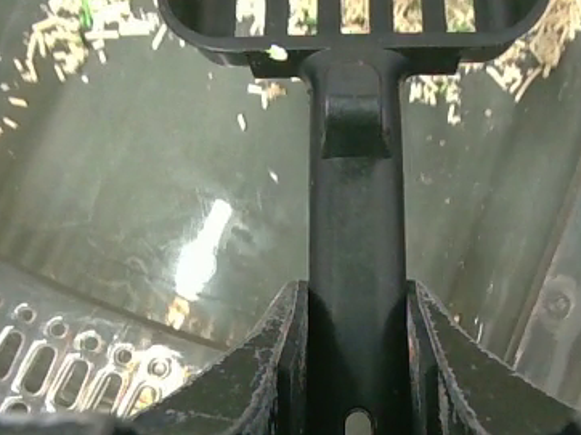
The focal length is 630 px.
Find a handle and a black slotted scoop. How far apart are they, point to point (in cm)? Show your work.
Handle: at (358, 358), depth ≈ 12.8 cm
Black slotted scoop: at (355, 71), depth ≈ 14.5 cm
Gap in the image plane ≈ 6.3 cm
Depth gap = 14.5 - 12.8 = 1.7 cm
Total distance = sqrt(gap in the image plane^2 + depth gap^2) = sqrt(6.3^2 + 1.7^2) = 6.5 cm
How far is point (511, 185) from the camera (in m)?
0.240
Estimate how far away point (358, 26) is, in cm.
19.4
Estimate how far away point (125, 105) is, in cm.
24.9
